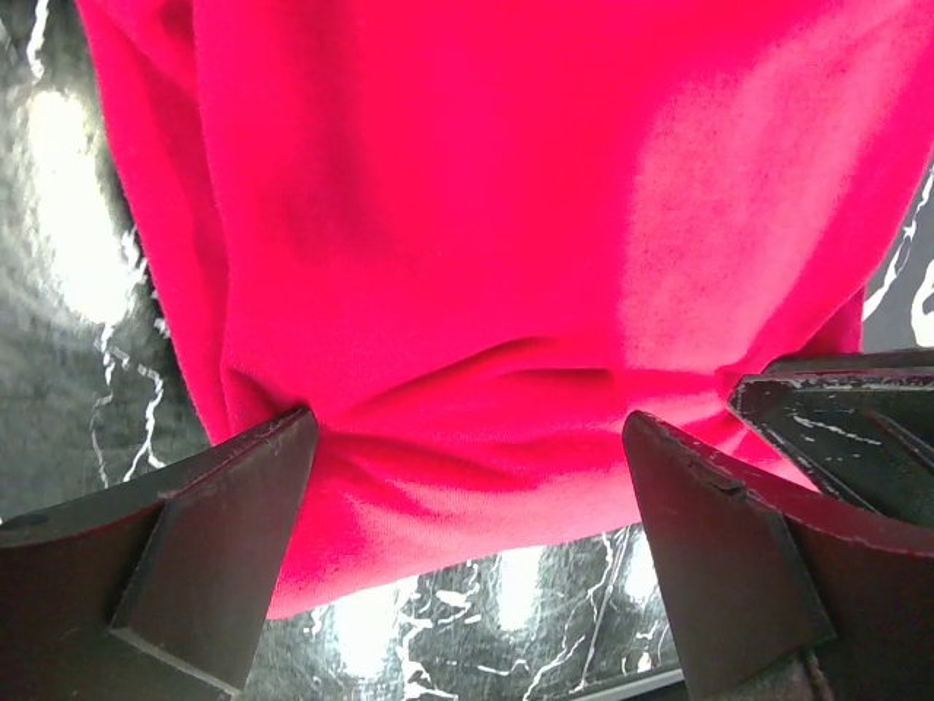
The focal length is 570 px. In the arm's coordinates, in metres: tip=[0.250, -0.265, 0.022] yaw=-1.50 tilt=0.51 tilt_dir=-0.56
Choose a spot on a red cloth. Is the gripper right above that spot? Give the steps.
Red cloth: at (475, 230)
Where the gripper would land: (461, 429)
Gap right in the picture ≈ 0.005 m
Gap up in the picture ≈ 0.052 m
Picture right, in the arm's axes = (cos(yaw), sin(yaw)) = (cos(-1.50), sin(-1.50)) = (0.071, -0.997)
Picture up, in the arm's axes = (-sin(yaw), cos(yaw)) = (0.997, 0.071)
Move = gap right × picture right + gap up × picture up = 0.005 × (0.071, -0.997) + 0.052 × (0.997, 0.071) = (0.052, -0.001) m
Goal = tip + move = (0.250, -0.265) + (0.052, -0.001) = (0.302, -0.266) m
Distance to move = √(0.052² + (-0.001)²) = 0.052 m
Lined up (within 0.02 m)? 0.052 ≥ 0.02, so no
